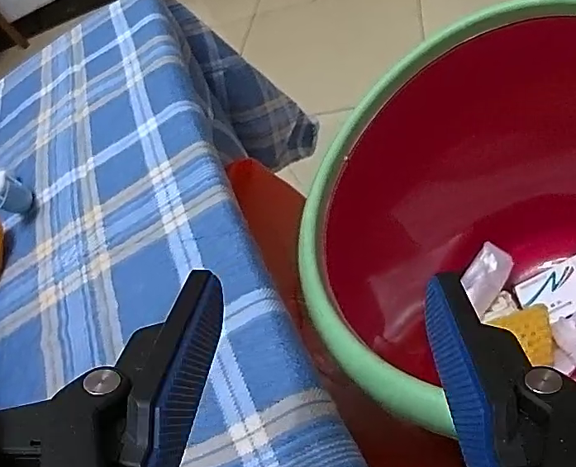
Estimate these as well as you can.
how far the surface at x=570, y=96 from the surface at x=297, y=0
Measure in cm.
Around 126.5 cm.

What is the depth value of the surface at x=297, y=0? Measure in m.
1.393 m from the camera.

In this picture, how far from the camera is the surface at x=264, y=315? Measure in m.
Roughly 0.194 m from the viewpoint.

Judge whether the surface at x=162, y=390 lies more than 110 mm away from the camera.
no

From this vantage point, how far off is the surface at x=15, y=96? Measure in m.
The surface at x=15, y=96 sits about 0.425 m away.

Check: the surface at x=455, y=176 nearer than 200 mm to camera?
no

